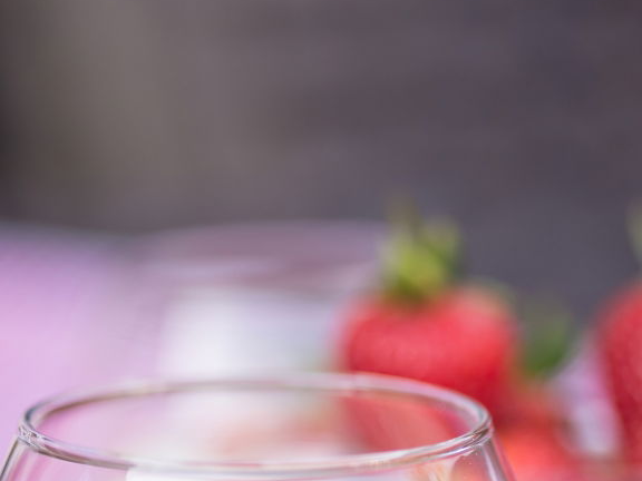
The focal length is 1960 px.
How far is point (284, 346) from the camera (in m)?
0.473
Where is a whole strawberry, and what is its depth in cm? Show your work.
Pixel: (431, 320)
Edge pixels: (382, 264), (501, 391)
Apparent span = sqrt((501 - 382)^2 + (391 - 264)^2) = 174 px
Physical span: about 3.5 cm
Distance = focal length * physical span / apparent span = 1960 * 3.5 / 174 = 39.4 cm
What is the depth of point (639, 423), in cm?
38.8
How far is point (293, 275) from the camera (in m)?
0.487
